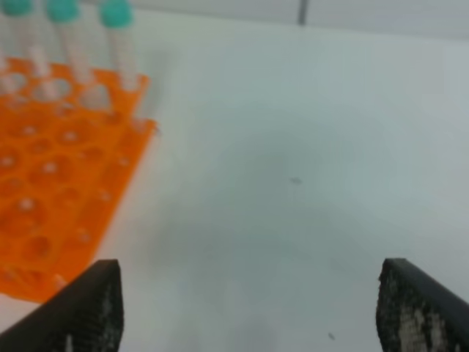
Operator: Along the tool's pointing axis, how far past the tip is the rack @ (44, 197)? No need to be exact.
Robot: The forward distance from the fingertips along the gripper's pointing direction to the rack @ (44, 197) is 6in.
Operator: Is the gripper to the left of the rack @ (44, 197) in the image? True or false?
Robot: False
